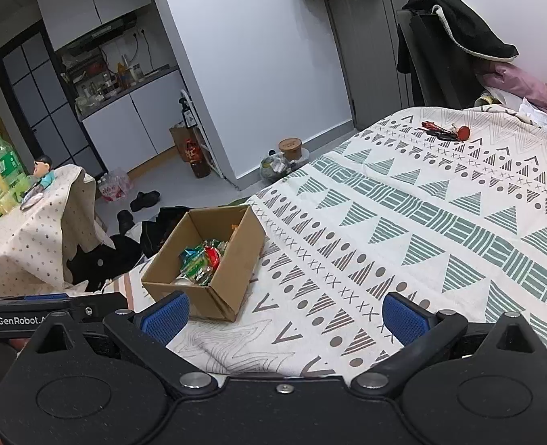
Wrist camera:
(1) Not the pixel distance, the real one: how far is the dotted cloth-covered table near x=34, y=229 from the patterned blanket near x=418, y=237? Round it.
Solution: 76 cm
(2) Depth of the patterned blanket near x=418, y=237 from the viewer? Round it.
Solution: 47 cm
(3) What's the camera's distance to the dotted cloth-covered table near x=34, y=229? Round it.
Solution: 50 cm
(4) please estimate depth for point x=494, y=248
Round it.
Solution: 38 cm
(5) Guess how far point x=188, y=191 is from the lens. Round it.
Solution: 195 cm
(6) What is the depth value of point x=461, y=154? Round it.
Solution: 61 cm
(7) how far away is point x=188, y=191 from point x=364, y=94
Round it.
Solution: 130 cm
